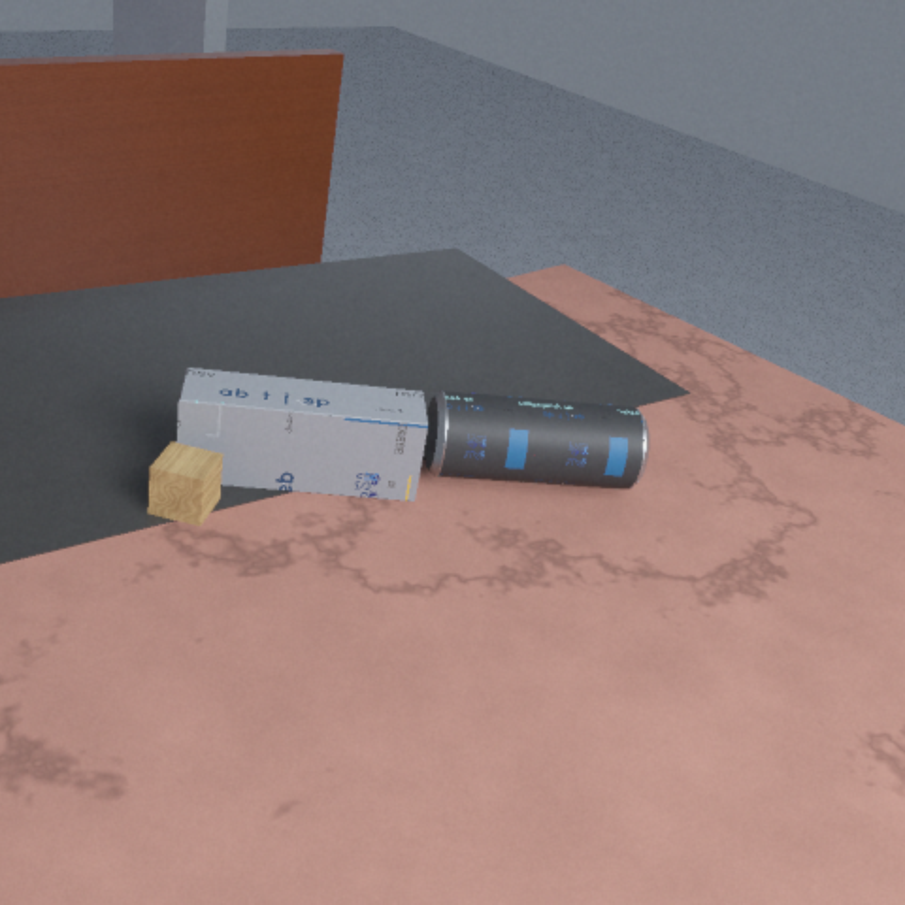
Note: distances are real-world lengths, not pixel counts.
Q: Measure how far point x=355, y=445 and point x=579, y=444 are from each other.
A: 13.8 cm
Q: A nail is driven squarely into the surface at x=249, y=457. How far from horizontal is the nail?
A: 0°
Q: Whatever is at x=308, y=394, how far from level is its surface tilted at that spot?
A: 0°
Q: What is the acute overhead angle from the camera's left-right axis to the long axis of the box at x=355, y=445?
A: 5°
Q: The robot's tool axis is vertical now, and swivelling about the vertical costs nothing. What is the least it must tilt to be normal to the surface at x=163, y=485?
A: 90°
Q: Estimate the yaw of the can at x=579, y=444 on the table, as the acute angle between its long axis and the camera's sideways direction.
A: 8°
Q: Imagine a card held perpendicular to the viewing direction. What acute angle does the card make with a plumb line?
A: 30°
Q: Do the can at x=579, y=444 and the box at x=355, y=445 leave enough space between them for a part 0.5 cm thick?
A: Yes
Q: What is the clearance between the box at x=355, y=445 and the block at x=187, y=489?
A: 0.6 cm
